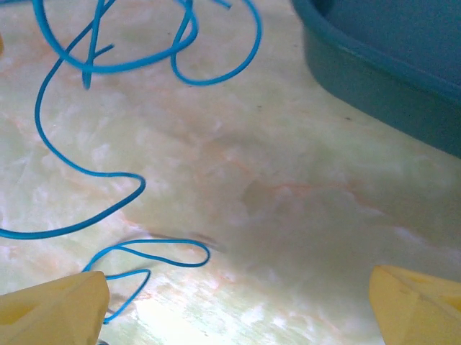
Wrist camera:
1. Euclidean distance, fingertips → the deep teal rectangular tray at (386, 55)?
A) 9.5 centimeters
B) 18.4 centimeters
A
